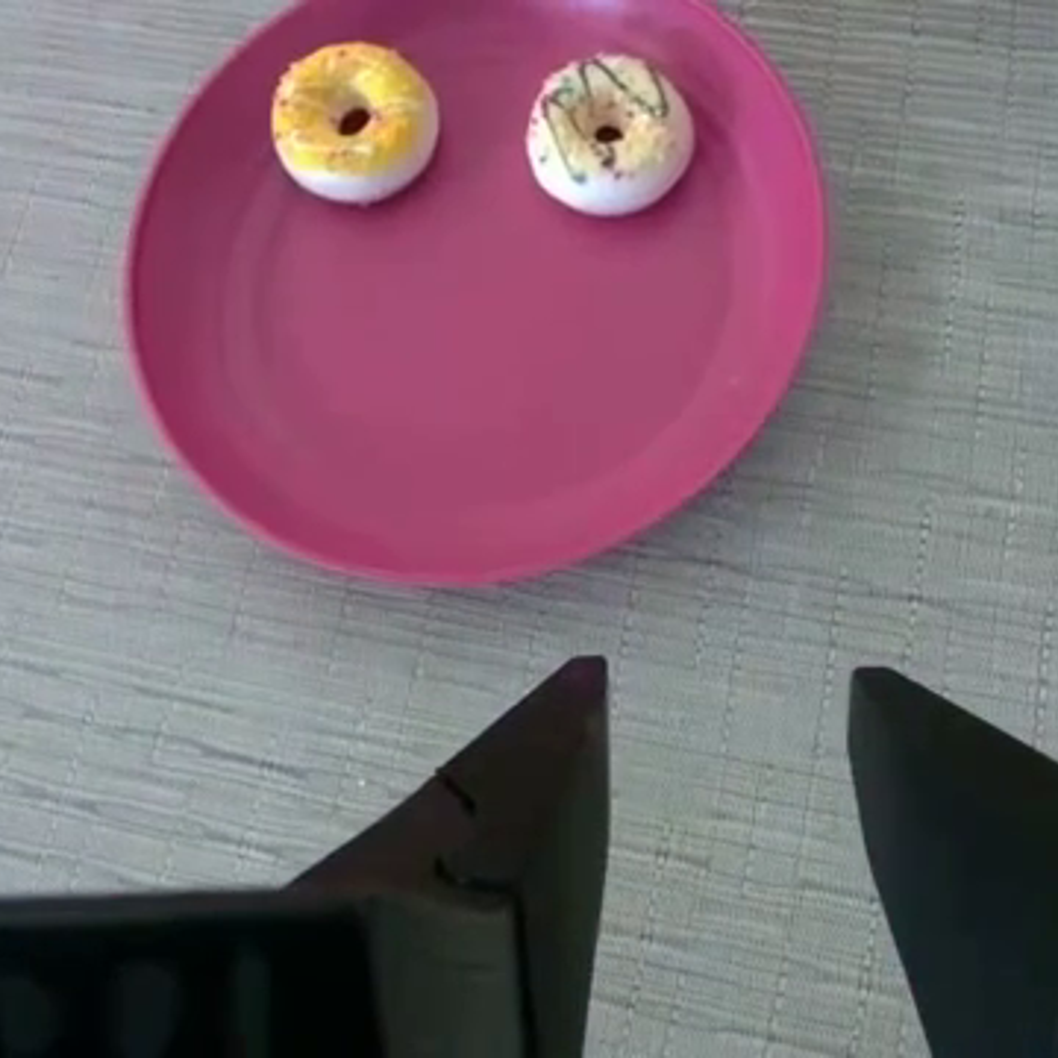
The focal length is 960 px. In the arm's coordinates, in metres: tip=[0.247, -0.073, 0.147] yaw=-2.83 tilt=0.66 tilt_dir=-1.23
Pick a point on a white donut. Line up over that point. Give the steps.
White donut: pixel (609, 119)
Going straight down, the gripper lands at: (708, 788)
Gap right in the image ≈ -0.027 m
Gap up in the image ≈ 0.195 m
Image right, in the arm's axes = (cos(yaw), sin(yaw)) = (cos(-2.83), sin(-2.83)) = (-0.952, -0.307)
Image up, in the arm's axes = (-sin(yaw), cos(yaw)) = (0.307, -0.952)
Move = gap right * image right + gap up * image up = -0.027 * (-0.952, -0.307) + 0.195 * (0.307, -0.952) = (0.086, -0.177) m
Goal = tip + move = (0.247, -0.073) + (0.086, -0.177) = (0.333, -0.250) m
Length of the move = sqrt(0.086^2 + (-0.177)^2) = 0.197 m
Already lined up (within 0.02 m)? 0.197 >= 0.02, so no
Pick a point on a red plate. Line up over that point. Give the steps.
Red plate: pixel (459, 371)
Going straight down, the gripper lands at: (708, 788)
Gap right in the image ≈ -0.072 m
Gap up in the image ≈ 0.120 m
Image right, in the arm's axes = (cos(yaw), sin(yaw)) = (cos(-2.83), sin(-2.83)) = (-0.952, -0.307)
Image up, in the arm's axes = (-sin(yaw), cos(yaw)) = (0.307, -0.952)
Move = gap right * image right + gap up * image up = -0.072 * (-0.952, -0.307) + 0.120 * (0.307, -0.952) = (0.105, -0.092) m
Goal = tip + move = (0.247, -0.073) + (0.105, -0.092) = (0.352, -0.165) m
Length of the move = sqrt(0.105^2 + (-0.092)^2) = 0.140 m
Already lined up (within 0.02 m)? 0.140 >= 0.02, so no
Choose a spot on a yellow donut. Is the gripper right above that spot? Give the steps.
Yellow donut: pixel (357, 104)
Going straight down, the gripper lands at: (708, 788)
Gap right in the image ≈ -0.105 m
Gap up in the image ≈ 0.204 m
Image right, in the arm's axes = (cos(yaw), sin(yaw)) = (cos(-2.83), sin(-2.83)) = (-0.952, -0.307)
Image up, in the arm's axes = (-sin(yaw), cos(yaw)) = (0.307, -0.952)
Move = gap right * image right + gap up * image up = -0.105 * (-0.952, -0.307) + 0.204 * (0.307, -0.952) = (0.163, -0.162) m
Goal = tip + move = (0.247, -0.073) + (0.163, -0.162) = (0.410, -0.235) m
Length of the move = sqrt(0.163^2 + (-0.162)^2) = 0.230 m
Lined up (within 0.02 m)? 0.230 >= 0.02, so no
